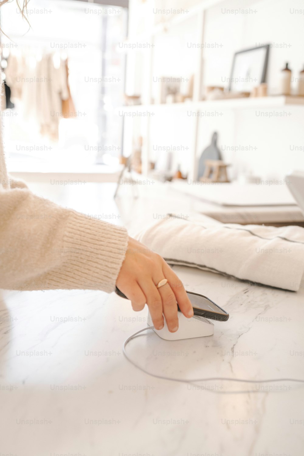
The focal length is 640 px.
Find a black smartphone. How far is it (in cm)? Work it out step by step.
Pixel: (199, 306)
Edge pixels: (116, 288), (228, 314)
Apparent span = √((228 − 116)² + (314 − 288)²) = 115 px
Actual span ≈ 14.0 cm
Depth = focal length × actual span ÷ apparent span = 640 × 14.0 ÷ 115 = 77.9 cm
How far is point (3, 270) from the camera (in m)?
0.707
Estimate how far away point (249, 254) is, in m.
0.944
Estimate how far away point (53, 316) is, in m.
0.820
